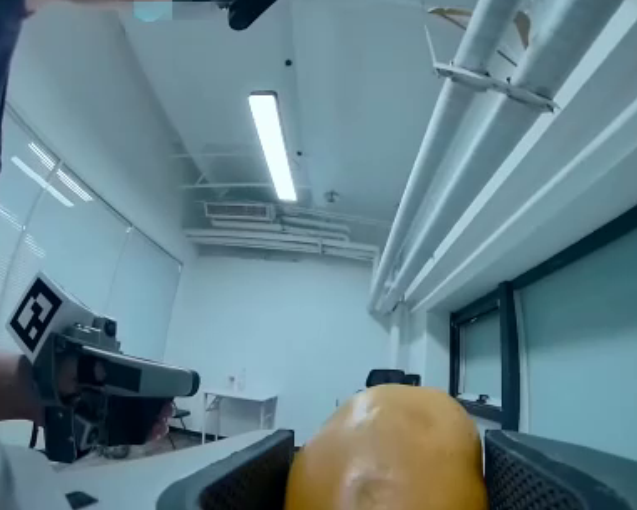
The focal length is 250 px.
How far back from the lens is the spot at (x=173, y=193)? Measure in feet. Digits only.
11.6
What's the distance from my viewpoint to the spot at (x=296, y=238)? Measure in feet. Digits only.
11.8
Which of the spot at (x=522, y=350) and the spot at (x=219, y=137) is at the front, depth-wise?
spot at (x=522, y=350)
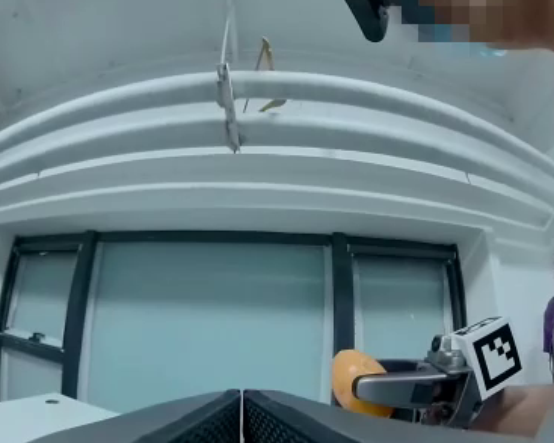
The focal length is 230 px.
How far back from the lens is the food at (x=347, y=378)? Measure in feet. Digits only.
0.6
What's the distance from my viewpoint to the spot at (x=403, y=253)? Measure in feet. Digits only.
4.7
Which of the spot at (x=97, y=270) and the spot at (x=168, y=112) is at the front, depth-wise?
spot at (x=168, y=112)
